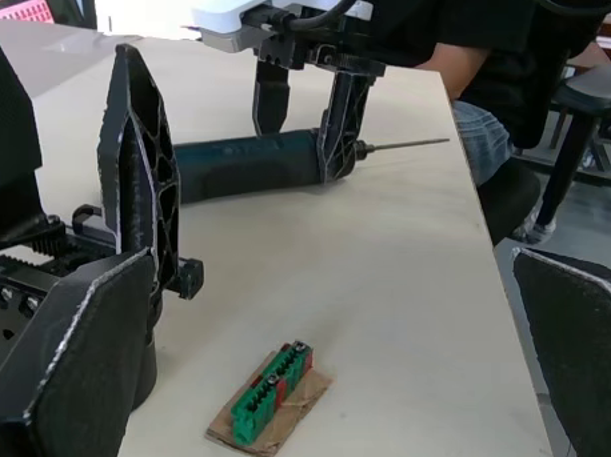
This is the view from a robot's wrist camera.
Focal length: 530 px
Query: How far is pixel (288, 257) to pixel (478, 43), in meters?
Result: ~0.742 m
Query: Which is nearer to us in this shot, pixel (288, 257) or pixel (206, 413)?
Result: Pixel (206, 413)
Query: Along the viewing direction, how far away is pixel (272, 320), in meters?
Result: ~0.259 m
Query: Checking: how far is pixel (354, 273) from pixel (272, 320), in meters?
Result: ~0.061 m
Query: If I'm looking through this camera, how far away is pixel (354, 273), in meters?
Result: ~0.297 m
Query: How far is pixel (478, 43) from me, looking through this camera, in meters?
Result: ~0.896 m
